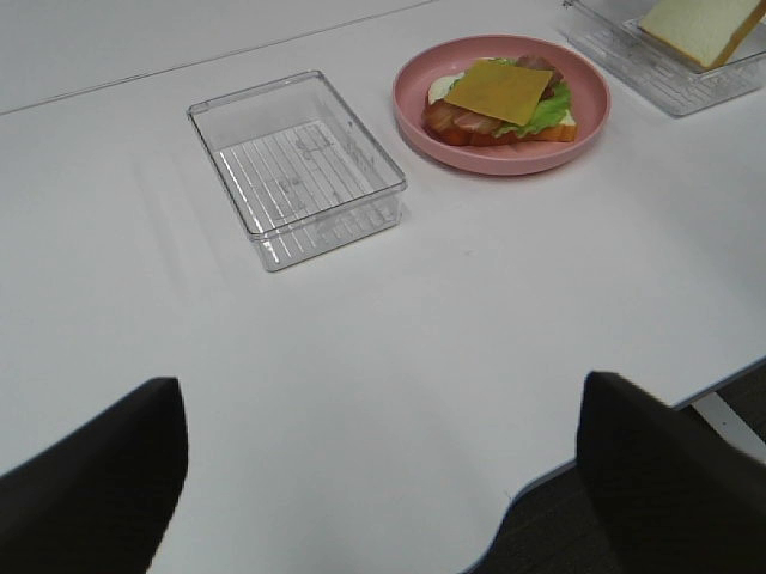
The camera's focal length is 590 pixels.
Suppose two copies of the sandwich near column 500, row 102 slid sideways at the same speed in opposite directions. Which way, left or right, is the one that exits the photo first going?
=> right
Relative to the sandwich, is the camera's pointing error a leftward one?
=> yes
